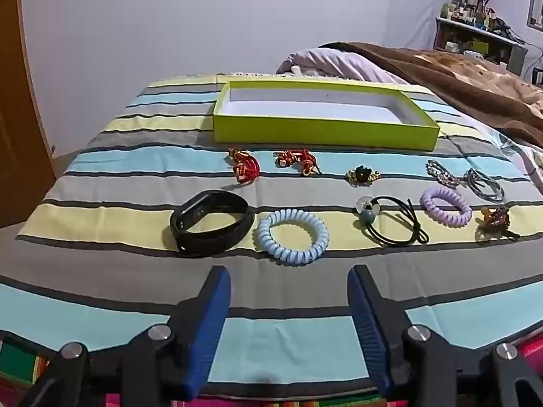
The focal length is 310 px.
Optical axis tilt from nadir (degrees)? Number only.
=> 51
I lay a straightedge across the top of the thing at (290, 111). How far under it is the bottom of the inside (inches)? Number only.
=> 1.2
